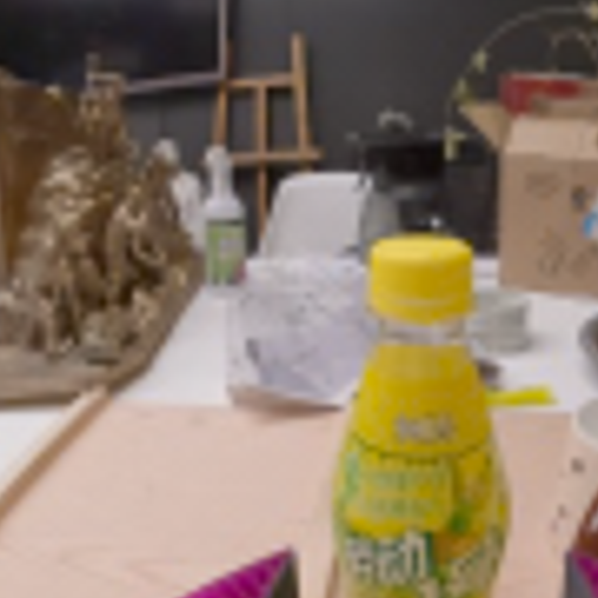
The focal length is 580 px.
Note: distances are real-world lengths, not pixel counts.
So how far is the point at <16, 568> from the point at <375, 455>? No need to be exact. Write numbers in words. Three hundred twenty-seven millimetres
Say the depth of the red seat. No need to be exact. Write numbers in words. Not in the image
